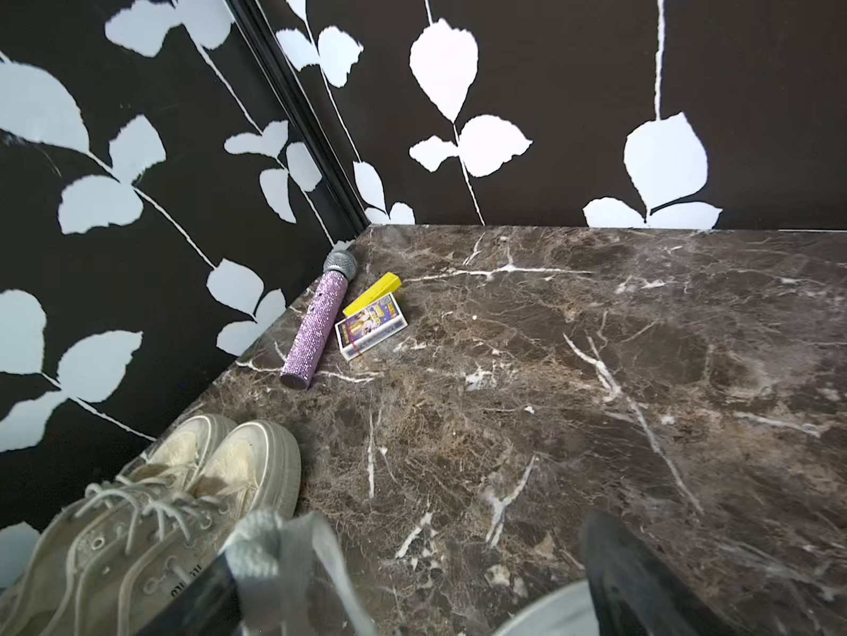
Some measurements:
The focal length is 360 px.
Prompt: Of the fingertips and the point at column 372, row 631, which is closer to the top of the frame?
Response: The fingertips.

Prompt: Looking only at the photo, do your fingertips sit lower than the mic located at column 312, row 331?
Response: Yes.

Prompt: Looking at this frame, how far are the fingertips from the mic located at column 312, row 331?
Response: 405 millimetres.

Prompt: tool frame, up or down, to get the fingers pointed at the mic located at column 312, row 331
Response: Down.

